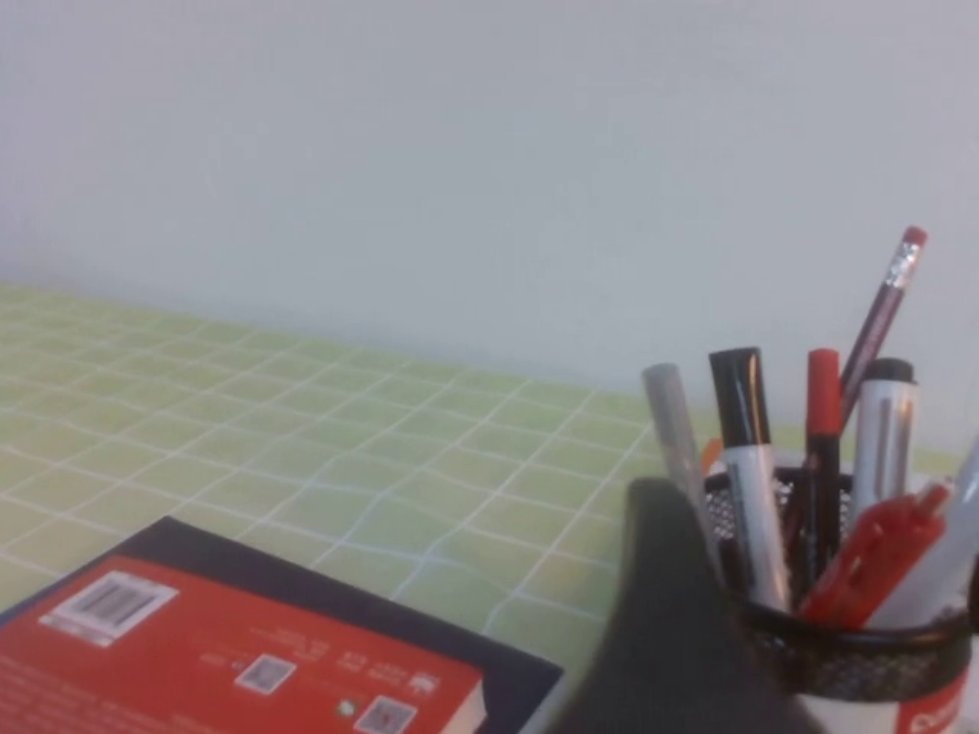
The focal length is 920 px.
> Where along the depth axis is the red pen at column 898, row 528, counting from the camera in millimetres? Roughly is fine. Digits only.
210
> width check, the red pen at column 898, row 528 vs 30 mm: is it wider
No
